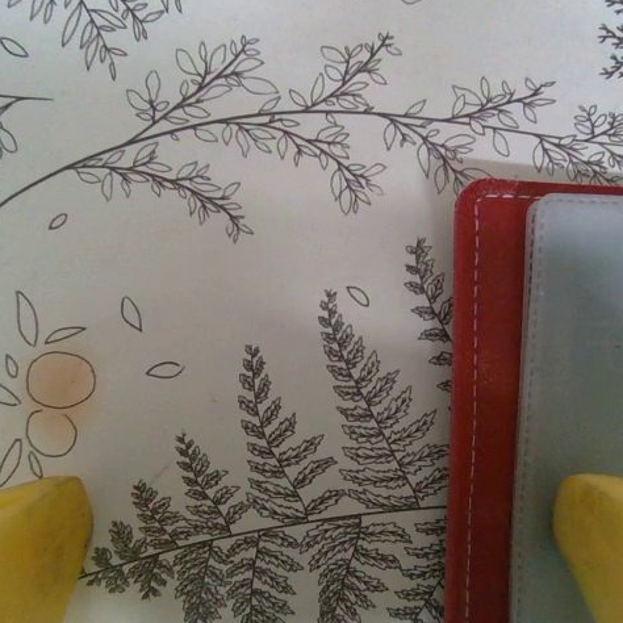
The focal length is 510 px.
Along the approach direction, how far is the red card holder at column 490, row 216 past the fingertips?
About 1.9 centimeters.
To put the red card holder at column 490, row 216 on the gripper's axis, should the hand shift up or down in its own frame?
Up.
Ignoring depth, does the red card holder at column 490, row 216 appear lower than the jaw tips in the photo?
No.
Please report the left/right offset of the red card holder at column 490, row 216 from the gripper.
Right 2.6 centimeters.
